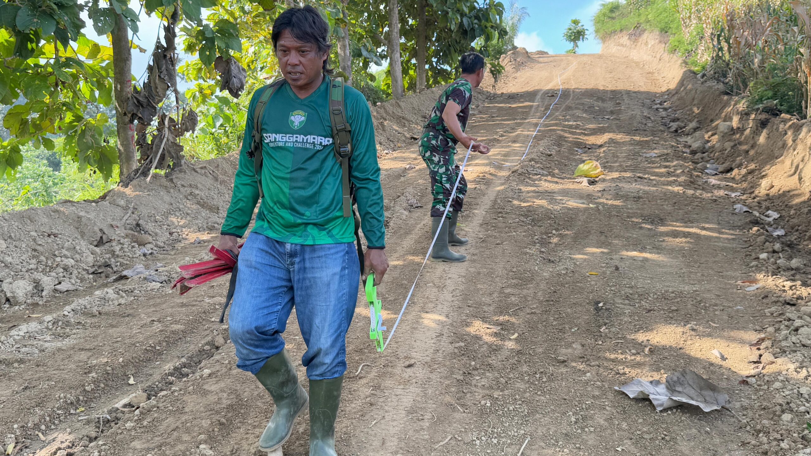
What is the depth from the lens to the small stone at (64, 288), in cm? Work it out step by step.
Opposite edges: (53, 289), (75, 285)
True size across the view ≈ 19.0 cm
Size in the image = √((75 - 53)² + (289 - 285)²) = 22 px
Focal length ≈ 570 px
Distance = focal length × true size / size in the image = 570 × 19.0 / 22 = 492.3 cm
